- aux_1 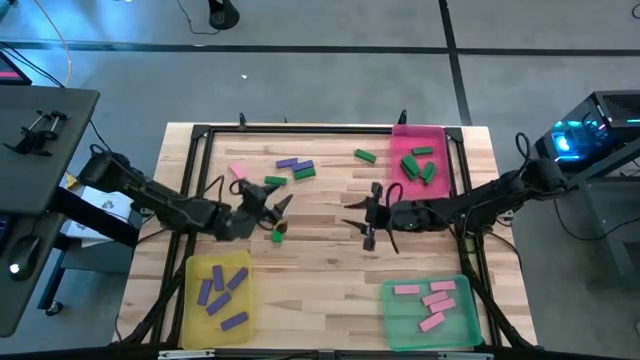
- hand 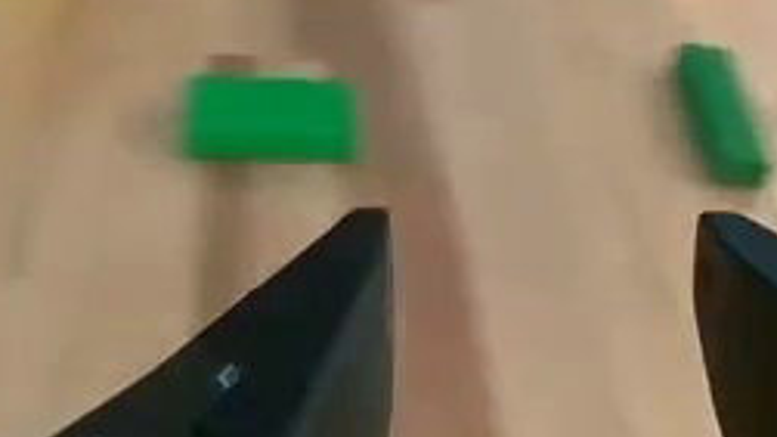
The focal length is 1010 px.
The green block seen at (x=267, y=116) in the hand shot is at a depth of 35.0cm.
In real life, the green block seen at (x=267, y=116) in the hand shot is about 5.7cm long.
